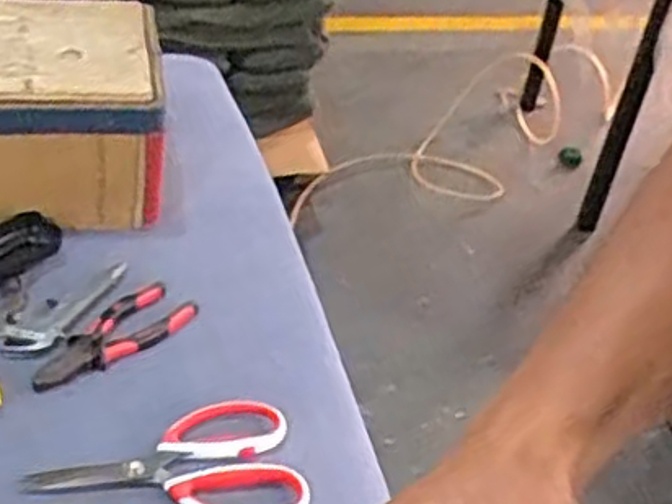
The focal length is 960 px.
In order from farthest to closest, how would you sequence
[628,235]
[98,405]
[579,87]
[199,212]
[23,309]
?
[579,87] → [199,212] → [23,309] → [98,405] → [628,235]

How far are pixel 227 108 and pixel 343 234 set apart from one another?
123.9 cm

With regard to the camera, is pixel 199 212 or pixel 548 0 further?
pixel 548 0

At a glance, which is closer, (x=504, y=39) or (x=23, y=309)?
(x=23, y=309)

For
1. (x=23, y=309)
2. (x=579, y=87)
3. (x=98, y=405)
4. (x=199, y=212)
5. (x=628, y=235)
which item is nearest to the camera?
(x=628, y=235)

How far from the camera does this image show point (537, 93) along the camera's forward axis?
2.814 m

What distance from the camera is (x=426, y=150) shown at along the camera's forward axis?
2650 millimetres

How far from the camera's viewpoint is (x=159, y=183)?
33.71 inches

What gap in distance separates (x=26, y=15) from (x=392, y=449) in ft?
3.595

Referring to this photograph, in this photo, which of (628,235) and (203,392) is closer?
(628,235)

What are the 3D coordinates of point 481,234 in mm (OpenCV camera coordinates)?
(352, -39, 2479)

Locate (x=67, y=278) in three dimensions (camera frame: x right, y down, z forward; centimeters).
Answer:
(-22.9, 2.1, 80.1)

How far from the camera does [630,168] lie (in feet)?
7.496

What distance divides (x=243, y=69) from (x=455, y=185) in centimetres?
68.5

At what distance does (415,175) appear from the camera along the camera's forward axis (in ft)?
8.522

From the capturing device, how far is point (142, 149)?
0.837 m

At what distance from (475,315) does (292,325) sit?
146.2cm

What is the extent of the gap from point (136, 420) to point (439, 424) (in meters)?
1.207

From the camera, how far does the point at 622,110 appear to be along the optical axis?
2.304 meters

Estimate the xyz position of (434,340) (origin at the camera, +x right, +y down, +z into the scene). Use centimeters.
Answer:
(21.0, 19.4, 213.4)

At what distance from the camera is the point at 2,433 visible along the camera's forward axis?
25.65 inches

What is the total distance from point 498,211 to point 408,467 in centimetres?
100.6

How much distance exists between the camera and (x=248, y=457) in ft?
2.195
